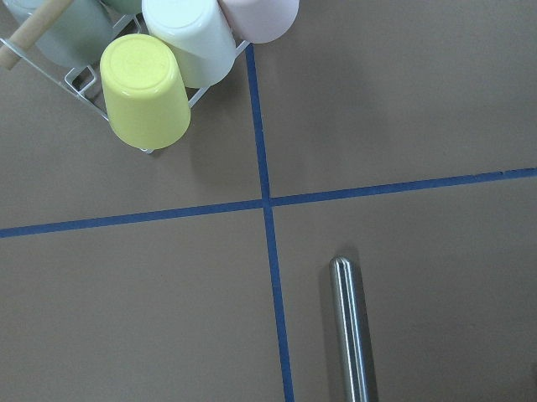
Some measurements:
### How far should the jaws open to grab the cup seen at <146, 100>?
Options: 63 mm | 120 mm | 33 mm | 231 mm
63 mm

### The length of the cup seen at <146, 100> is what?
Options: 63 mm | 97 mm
97 mm

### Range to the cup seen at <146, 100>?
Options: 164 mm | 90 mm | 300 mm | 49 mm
300 mm

